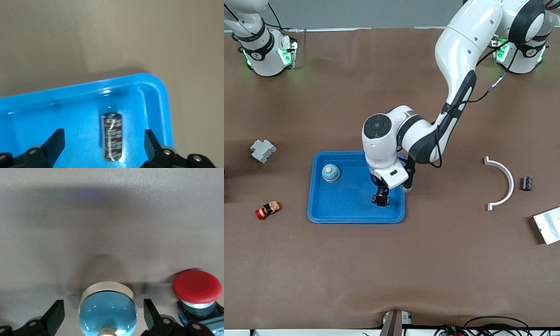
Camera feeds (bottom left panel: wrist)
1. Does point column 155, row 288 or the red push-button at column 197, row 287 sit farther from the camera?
That would be point column 155, row 288.
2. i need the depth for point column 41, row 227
I'd say 11.8 centimeters.
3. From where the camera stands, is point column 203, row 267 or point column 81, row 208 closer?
It's point column 81, row 208.
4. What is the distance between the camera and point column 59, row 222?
Maybe 11.6 centimeters.
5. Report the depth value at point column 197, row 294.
11.0 centimeters from the camera.
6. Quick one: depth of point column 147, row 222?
Roughly 11.6 centimeters from the viewpoint.
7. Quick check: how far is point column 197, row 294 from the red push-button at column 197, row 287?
The distance is about 0.7 centimeters.
